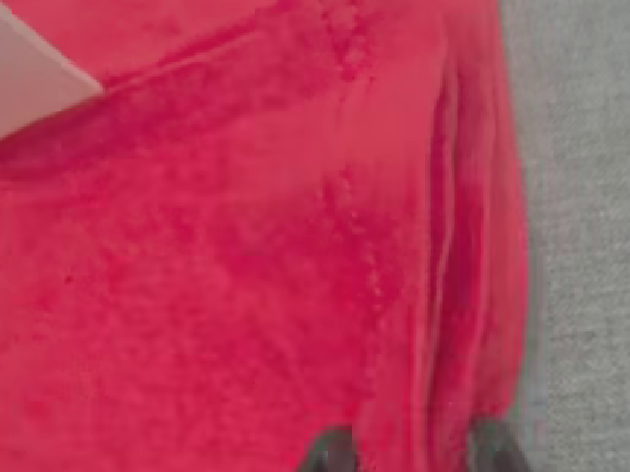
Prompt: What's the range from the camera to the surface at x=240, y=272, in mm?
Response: 124 mm

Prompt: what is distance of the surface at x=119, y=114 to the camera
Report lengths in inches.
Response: 5.8 in

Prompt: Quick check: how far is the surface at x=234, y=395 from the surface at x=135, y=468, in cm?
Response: 1.9 cm

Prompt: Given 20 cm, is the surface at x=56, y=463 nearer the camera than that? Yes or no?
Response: Yes

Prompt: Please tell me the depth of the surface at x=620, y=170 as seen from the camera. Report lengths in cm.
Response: 11.5 cm

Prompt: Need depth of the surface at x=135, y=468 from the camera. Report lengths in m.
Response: 0.115 m

